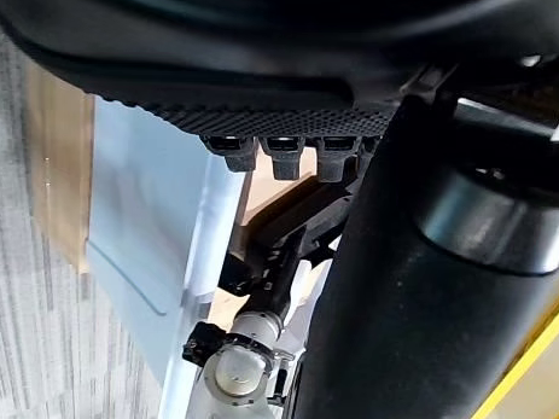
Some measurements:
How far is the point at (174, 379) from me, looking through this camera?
The z-distance from the camera to the point at (174, 379) is 463 millimetres.

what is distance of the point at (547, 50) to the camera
The distance between the lens and the point at (547, 50) is 49 millimetres.

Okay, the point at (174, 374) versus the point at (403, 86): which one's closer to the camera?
When the point at (174, 374) and the point at (403, 86) are compared by distance to the camera, the closer is the point at (403, 86).

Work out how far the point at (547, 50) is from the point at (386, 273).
The estimated distance from the point at (386, 273) to the point at (547, 50) is 44 millimetres.

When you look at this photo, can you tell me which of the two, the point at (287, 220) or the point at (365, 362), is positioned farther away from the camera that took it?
Comparing how far the point at (287, 220) and the point at (365, 362) are from the camera, the farther is the point at (287, 220).

